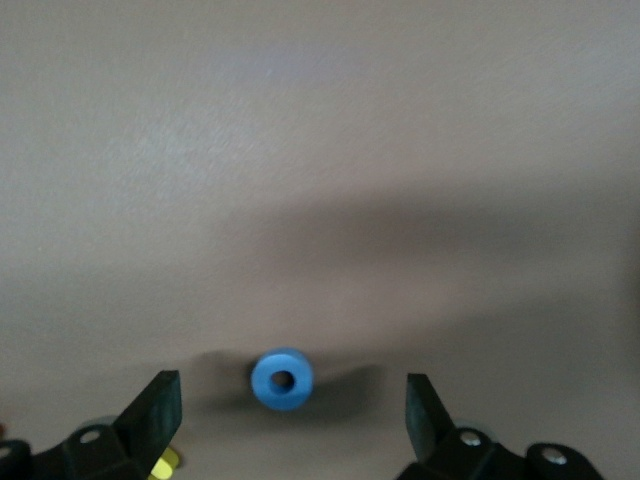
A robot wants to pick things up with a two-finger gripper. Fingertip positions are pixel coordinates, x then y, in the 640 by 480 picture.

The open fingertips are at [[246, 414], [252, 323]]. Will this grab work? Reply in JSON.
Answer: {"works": false, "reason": "slips"}

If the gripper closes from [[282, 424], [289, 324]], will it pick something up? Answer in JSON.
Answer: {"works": true}

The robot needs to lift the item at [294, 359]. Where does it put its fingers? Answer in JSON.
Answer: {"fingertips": [[229, 360], [335, 389]]}

